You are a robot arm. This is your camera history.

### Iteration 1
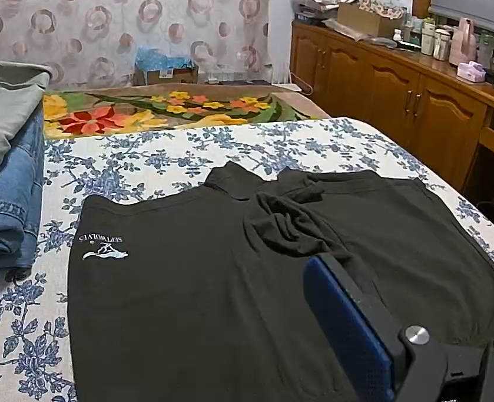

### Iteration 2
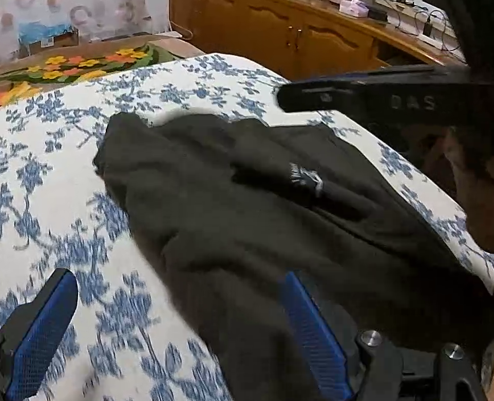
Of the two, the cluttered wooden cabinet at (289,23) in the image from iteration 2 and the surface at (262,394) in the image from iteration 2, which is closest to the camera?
the surface at (262,394) in the image from iteration 2

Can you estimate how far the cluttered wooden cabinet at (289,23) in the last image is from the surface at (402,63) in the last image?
roughly 0.55m

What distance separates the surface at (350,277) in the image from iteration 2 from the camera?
The camera is 0.18m from the surface at (350,277) in the image from iteration 2.

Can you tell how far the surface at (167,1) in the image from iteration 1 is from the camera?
That's 1.80m.

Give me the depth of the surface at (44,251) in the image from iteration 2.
0.16m from the camera.

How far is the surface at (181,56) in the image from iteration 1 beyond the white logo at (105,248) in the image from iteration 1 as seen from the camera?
I'd say 1.72m.

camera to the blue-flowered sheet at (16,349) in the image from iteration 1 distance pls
It's 0.20m away.

